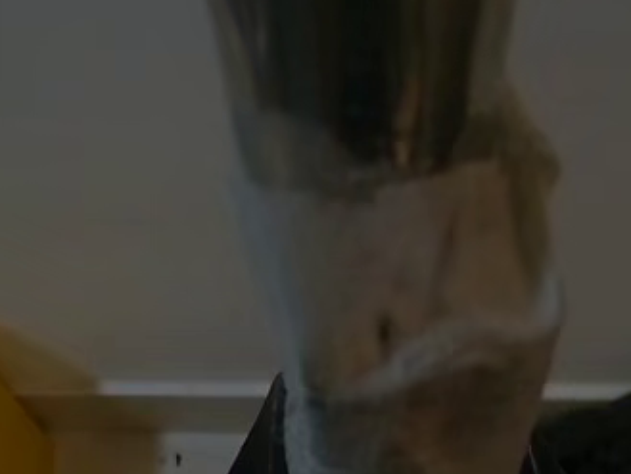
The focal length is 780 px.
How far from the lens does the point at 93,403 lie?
0.965 meters

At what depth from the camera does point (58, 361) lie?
2.979 feet

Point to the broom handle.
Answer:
(388, 336)

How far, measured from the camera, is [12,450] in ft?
2.958

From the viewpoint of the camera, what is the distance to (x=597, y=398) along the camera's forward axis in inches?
32.37

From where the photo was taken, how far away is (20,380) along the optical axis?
0.948 meters

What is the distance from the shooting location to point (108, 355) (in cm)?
88.4

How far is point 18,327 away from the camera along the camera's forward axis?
2.813ft
